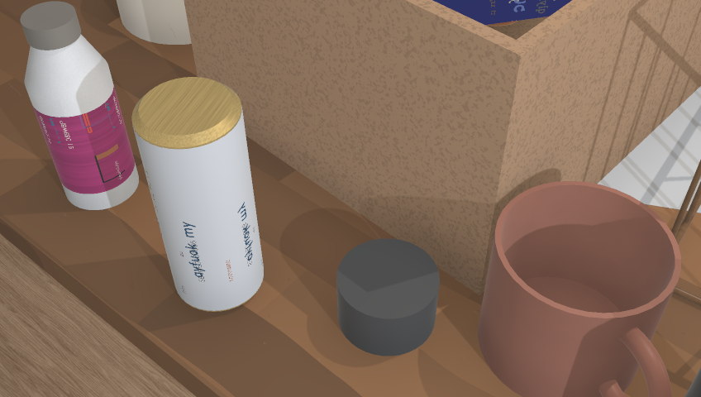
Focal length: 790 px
How far away does the bottle at pixel (77, 109) sit from the point where this was shot?
A) 18 in
B) 3 in
C) 6 in
D) 10 in
Answer: A) 18 in
How far away does the cylinder at pixel (387, 296) sit from the point where this was shot?
A) 60 in
B) 17 in
C) 39 in
D) 25 in
Answer: B) 17 in
How far away does the spot at (362, 151) sit from the point where this was shot?
A) 38 in
B) 19 in
Answer: B) 19 in
How far away does the can at pixel (202, 189) sit from the point where this was shot?
A) 29 in
B) 15 in
C) 56 in
D) 108 in
Answer: B) 15 in
